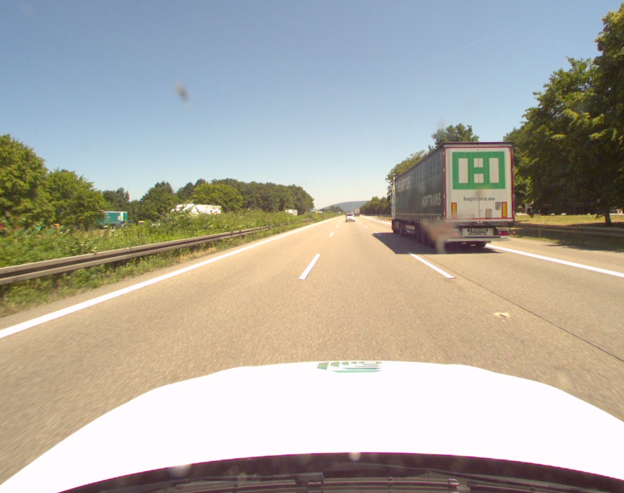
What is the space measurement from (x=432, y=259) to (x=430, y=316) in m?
7.11

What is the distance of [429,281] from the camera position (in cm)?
875

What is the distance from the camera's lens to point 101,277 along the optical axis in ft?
32.9

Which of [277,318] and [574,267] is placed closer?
[277,318]

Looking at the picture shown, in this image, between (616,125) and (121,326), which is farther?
(616,125)

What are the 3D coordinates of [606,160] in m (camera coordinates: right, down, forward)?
(16.64, -4.76, 20.82)

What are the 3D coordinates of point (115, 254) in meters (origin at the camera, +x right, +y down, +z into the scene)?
(-5.21, 0.17, 11.29)

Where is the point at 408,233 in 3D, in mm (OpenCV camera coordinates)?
(5888, -806, 23607)

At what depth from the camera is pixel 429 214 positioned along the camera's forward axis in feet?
53.9

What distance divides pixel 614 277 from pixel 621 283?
895mm

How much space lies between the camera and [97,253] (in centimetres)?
1035

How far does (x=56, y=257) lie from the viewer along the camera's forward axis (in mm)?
9258

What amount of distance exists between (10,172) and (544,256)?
4231 centimetres

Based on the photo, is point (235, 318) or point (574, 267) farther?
point (574, 267)

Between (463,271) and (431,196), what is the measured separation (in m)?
6.74

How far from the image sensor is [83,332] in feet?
19.2

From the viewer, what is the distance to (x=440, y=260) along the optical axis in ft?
40.2

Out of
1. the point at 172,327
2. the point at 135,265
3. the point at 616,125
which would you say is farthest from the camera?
the point at 616,125

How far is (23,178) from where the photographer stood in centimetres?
3846

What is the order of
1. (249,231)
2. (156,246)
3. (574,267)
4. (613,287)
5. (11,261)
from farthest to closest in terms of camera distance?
(249,231) → (156,246) → (574,267) → (11,261) → (613,287)

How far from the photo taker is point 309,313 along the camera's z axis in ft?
20.6

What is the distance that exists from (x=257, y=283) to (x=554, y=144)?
2413cm

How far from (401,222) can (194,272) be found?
16.8 m
